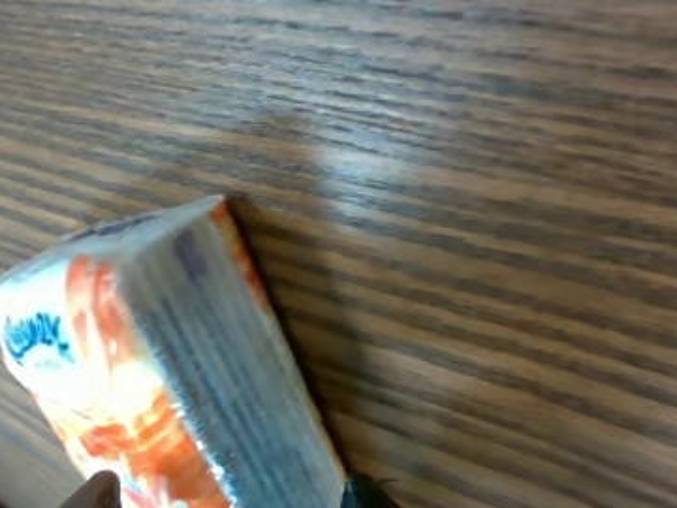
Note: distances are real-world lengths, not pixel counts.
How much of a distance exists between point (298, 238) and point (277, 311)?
0.016 metres

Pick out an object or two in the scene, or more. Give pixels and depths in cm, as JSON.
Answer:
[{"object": "pack", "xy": [172, 411], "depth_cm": 8.4}]

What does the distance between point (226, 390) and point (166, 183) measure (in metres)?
0.036

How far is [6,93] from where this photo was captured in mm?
110

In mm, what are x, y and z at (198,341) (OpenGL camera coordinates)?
(-20, -13, -85)

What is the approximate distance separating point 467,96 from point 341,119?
0.63 inches

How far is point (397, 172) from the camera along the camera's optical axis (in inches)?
3.09

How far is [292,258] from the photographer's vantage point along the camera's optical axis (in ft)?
0.309

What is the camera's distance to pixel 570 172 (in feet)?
0.226

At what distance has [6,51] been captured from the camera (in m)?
0.104

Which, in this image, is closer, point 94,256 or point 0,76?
point 94,256

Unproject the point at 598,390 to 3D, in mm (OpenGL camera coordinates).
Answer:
(31, -17, -80)

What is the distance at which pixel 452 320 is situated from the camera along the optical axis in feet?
0.281

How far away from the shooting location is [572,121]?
0.066m

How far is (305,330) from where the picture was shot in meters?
0.101

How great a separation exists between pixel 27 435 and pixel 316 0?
0.191m

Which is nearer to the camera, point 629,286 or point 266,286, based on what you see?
point 629,286
